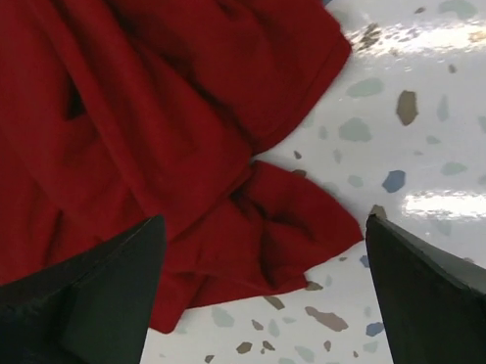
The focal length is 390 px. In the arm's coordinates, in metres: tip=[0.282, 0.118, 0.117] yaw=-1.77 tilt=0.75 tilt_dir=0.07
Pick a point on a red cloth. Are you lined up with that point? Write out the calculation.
Red cloth: at (198, 44)
Where the gripper would land if lowered vertically: (306, 180)
Offset right in the picture ≈ -0.057 m
Offset up in the picture ≈ 0.081 m
Picture right, in the arm's axes = (cos(yaw), sin(yaw)) = (cos(-1.77), sin(-1.77)) = (-0.198, -0.980)
Picture up, in the arm's axes = (-sin(yaw), cos(yaw)) = (0.980, -0.198)
Move = offset right × picture right + offset up × picture up = -0.057 × (-0.198, -0.980) + 0.081 × (0.980, -0.198) = (0.091, 0.040) m
New position = tip + move = (0.282, 0.118) + (0.091, 0.040) = (0.373, 0.158) m
Distance to move = √(0.091² + 0.040²) = 0.099 m
Lined up (within 0.02 m)? 0.099 ≥ 0.02, so no
